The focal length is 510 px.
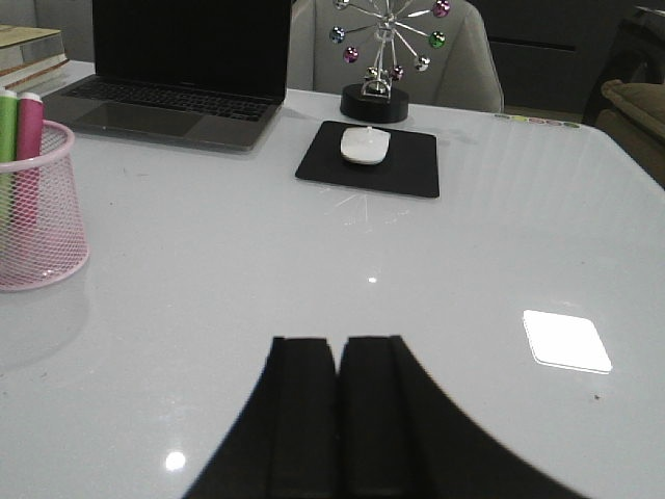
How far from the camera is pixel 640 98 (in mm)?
1426

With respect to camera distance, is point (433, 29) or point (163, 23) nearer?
point (163, 23)

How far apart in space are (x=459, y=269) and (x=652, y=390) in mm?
162

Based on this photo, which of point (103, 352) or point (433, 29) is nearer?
point (103, 352)

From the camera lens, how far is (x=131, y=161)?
57.1 centimetres

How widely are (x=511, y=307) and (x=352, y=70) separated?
738 millimetres

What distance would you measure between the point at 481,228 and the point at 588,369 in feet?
0.625

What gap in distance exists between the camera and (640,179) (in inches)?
26.45

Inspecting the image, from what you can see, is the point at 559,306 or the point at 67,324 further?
the point at 559,306

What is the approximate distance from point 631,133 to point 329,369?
1.569 m

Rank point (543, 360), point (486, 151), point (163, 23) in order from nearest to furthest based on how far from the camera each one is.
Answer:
1. point (543, 360)
2. point (486, 151)
3. point (163, 23)

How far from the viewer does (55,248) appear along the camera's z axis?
1.237 ft

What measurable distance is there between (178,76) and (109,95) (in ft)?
0.377

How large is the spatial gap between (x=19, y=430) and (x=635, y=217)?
1.965ft

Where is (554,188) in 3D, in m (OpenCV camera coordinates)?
(0.271, -0.059, 0.619)

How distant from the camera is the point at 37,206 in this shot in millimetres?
350

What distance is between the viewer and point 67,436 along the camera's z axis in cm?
27.8

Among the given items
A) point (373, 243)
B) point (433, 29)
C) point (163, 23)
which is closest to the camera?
point (373, 243)

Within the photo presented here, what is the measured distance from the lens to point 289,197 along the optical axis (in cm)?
53.7

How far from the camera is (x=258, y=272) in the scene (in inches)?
16.43

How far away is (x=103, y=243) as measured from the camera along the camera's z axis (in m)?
0.432

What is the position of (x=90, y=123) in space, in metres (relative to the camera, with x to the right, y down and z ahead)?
(-0.291, -0.140, 0.631)

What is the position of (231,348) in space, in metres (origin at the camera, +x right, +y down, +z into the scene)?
(-0.065, 0.074, 0.342)
